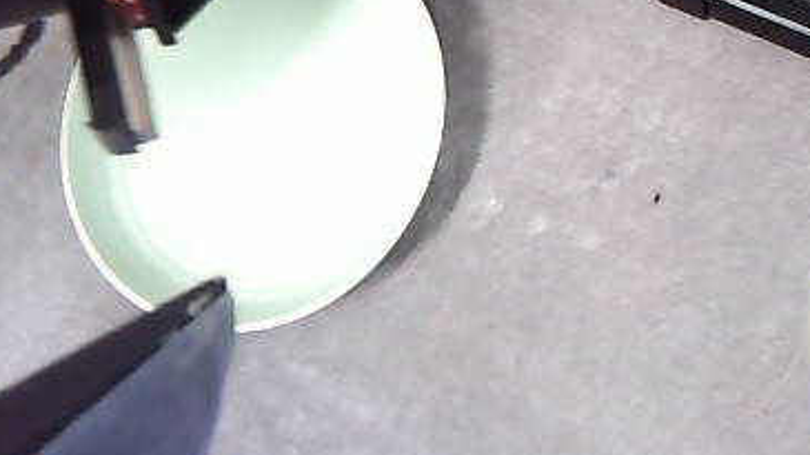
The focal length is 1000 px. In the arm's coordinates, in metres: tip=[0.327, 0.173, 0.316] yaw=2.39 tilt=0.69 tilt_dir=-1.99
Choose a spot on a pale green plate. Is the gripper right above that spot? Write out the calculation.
Pale green plate: at (280, 183)
Going straight down, the gripper lands at: (721, 367)
Error right in the image ≈ -0.205 m
Error up in the image ≈ 0.085 m
Image right, in the arm's axes = (cos(yaw), sin(yaw)) = (cos(2.39), sin(2.39)) = (-0.731, 0.683)
Image up, in the arm's axes = (-sin(yaw), cos(yaw)) = (-0.683, -0.731)
Move = error right * image right + error up * image up = -0.205 * (-0.731, 0.683) + 0.085 * (-0.683, -0.731) = (0.092, -0.202) m
New position = tip + move = (0.327, 0.173) + (0.092, -0.202) = (0.419, -0.029) m
Distance to move = sqrt(0.092^2 + (-0.202)^2) = 0.222 m
Lined up (within 0.02 m)? 0.222 >= 0.02, so no
